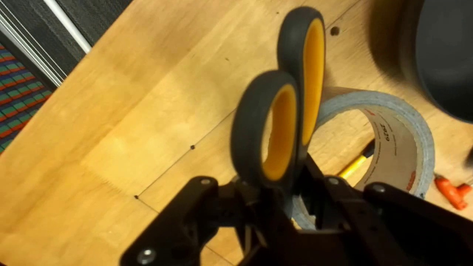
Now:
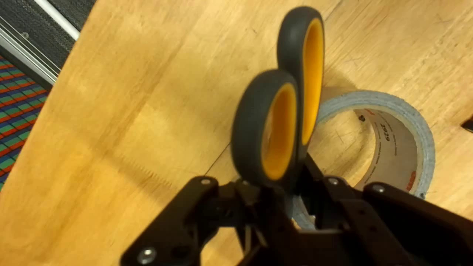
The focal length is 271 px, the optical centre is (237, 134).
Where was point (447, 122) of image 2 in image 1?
hidden
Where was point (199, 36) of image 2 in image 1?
[155, 95]
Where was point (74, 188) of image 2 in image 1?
[44, 182]
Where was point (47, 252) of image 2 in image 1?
[12, 226]
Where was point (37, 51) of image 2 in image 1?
[7, 12]
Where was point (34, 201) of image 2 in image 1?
[8, 187]
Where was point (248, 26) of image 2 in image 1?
[190, 95]
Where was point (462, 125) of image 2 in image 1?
hidden
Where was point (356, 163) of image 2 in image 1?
hidden
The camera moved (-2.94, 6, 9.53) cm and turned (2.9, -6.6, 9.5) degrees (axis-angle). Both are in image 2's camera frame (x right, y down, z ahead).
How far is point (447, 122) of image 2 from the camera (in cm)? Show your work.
Match in image 1: hidden, so can't triangulate
Estimated depth ≈ 22.9 cm
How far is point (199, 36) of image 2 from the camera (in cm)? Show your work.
Match in image 1: (155, 95)
Lens distortion: small
Corrected for the turn = (155, 95) rotated by (-2.9, 6.6, -9.5) degrees = (184, 121)
Shift in y = 121 - 36 = 85 px
Pixels from centre = 121 - 134 = -13 px
Depth = (focal length * move down - pixels from centre * move ahead) / shift = (271 * 6 - (-13) * 9.53) / 85 = (1626 - (-123.89)) / 85 = 1749.89 / 85 = 20.6 cm
